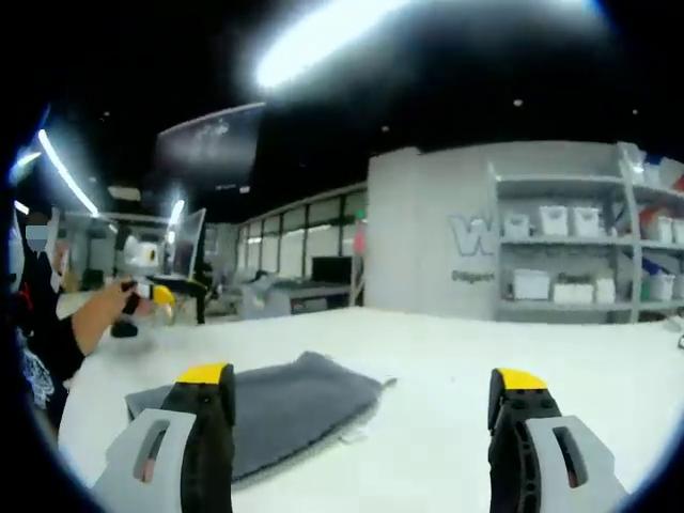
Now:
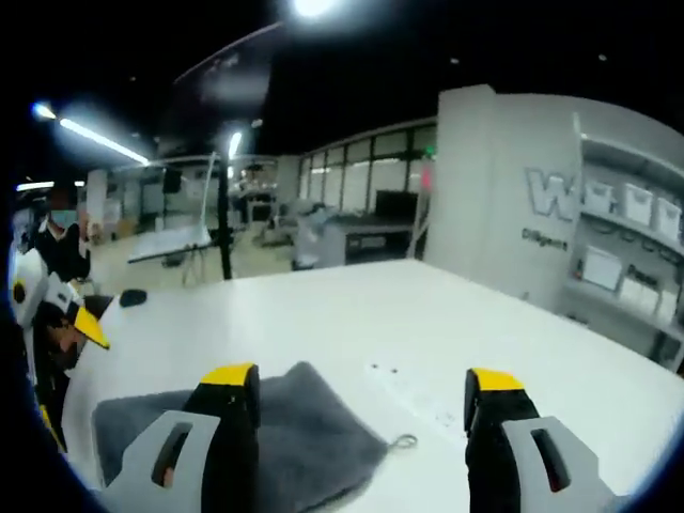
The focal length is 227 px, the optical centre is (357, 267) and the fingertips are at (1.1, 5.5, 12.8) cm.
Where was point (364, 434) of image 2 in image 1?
[363, 377]
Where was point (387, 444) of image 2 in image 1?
[380, 382]
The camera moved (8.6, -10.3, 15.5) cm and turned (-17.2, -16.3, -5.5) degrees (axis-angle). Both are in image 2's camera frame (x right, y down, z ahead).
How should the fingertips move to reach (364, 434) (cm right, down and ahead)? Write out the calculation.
Match in image 1: (363, 377)
Lens distortion: too large to triangulate
Estimated depth: about 19.5 cm
Right of the camera: about 0.8 cm
Down from the camera: about 17.9 cm
From the fingertips = (right, down, depth) - fingertips = (0.8, 17.9, 19.5) - (1.1, 5.5, 12.8) = (-0.3, 12.4, 6.7) cm
If I closed now, would that point be between the fingertips? no
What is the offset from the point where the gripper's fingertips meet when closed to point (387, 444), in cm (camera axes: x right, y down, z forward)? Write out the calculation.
Match in image 1: (380, 382)
Lens distortion: too large to triangulate
Estimated depth: about 18.8 cm
Right of the camera: about 3.2 cm
Down from the camera: about 19.1 cm
From the fingertips = (right, down, depth) - fingertips = (3.2, 19.1, 18.8) - (1.1, 5.5, 12.8) = (2.1, 13.6, 6.0) cm
If I closed now, would that point be between the fingertips? no
